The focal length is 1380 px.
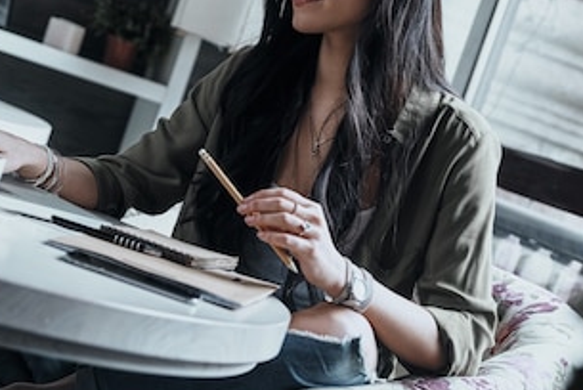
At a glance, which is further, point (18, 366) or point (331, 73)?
point (331, 73)

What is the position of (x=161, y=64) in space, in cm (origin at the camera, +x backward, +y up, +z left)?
(-404, 38, 38)

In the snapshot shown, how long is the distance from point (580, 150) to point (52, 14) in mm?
1767

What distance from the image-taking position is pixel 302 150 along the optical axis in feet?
7.98

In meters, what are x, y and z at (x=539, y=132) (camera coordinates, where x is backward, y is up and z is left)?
(-3.25, 0.14, -0.57)

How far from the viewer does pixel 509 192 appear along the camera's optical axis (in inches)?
129

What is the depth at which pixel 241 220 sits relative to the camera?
231 centimetres

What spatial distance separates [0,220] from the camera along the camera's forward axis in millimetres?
1541

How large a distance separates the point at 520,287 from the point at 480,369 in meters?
0.38

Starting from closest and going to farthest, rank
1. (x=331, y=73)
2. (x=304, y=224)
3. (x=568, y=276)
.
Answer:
(x=304, y=224) < (x=331, y=73) < (x=568, y=276)

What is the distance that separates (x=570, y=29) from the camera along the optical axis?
325cm

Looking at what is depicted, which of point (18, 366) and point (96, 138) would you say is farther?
point (96, 138)

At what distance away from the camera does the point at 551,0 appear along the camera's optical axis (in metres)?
3.34

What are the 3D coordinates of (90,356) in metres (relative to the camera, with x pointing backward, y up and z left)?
(-1.21, -0.14, 0.18)

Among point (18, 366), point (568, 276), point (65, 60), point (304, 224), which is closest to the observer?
point (304, 224)

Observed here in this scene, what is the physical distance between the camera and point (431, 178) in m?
2.25

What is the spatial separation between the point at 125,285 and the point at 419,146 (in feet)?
3.38

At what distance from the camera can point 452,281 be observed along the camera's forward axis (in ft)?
7.07

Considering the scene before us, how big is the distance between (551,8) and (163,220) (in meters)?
1.12

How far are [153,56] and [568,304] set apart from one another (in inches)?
72.5

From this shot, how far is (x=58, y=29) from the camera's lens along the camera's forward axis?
3.91 meters

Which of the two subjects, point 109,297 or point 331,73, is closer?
point 109,297

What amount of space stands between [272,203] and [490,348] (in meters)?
0.76
